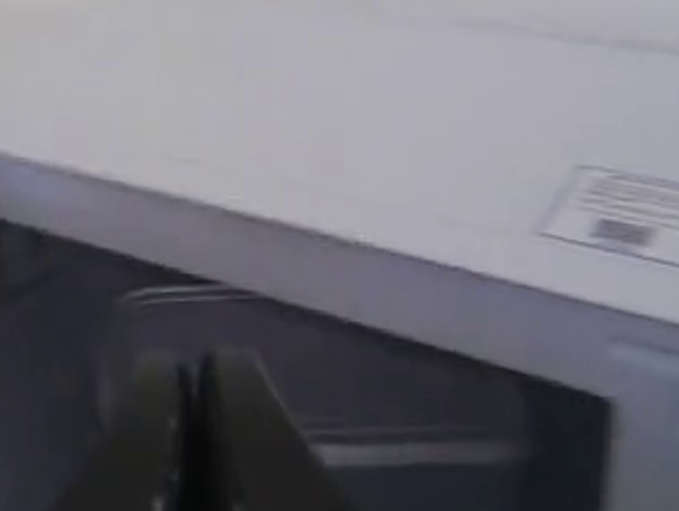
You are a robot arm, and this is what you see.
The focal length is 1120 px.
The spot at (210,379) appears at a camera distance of 4.3 inches.
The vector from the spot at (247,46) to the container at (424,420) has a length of 7.7 inches.
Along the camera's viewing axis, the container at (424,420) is 20.2 inches out.
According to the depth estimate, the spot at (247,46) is 21.6 inches from the camera.
